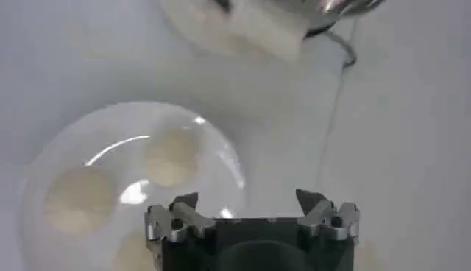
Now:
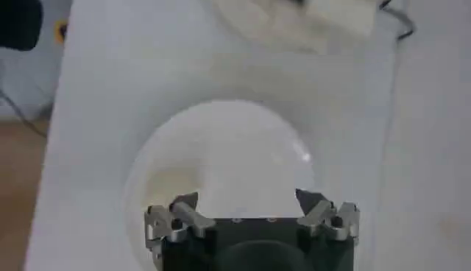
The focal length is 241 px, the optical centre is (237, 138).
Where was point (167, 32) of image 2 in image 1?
[100, 19]
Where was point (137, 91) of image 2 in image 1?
[55, 79]
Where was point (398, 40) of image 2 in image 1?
[344, 67]
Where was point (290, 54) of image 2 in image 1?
[235, 63]
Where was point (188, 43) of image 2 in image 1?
[123, 35]
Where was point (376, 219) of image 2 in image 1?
hidden
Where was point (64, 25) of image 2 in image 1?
out of view
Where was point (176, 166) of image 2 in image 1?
[92, 166]
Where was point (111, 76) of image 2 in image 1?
[22, 58]
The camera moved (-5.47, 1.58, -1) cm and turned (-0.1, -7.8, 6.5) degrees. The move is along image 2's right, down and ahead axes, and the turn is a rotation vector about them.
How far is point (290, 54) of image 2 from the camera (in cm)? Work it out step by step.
Match in image 1: (235, 63)
Lens distortion: small
Corrected for the turn = (235, 63) rotated by (0.1, 7.8, -6.5) degrees = (259, 61)
Parallax in x = 259 - 290 = -31 px
Pixels from centre = 259 - 237 = 22 px
Depth = (focal length * move right - pixels from centre * move ahead) / parallax = (241 * (-5.47) - 22 * (-1)) / (-31) = (-1318.27 - (-22)) / (-31) = -1296.27 / (-31) = 41.8 cm
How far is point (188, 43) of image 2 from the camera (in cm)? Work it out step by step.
Match in image 1: (123, 35)
Lens distortion: small
Corrected for the turn = (123, 35) rotated by (0.1, 7.8, -6.5) degrees = (151, 51)
Parallax in x = 151 - 188 = -37 px
Pixels from centre = 151 - 237 = -86 px
Depth = (focal length * move right - pixels from centre * move ahead) / parallax = (241 * (-5.47) - (-86) * (-1)) / (-37) = (-1318.27 - 86) / (-37) = -1404.27 / (-37) = 38.0 cm
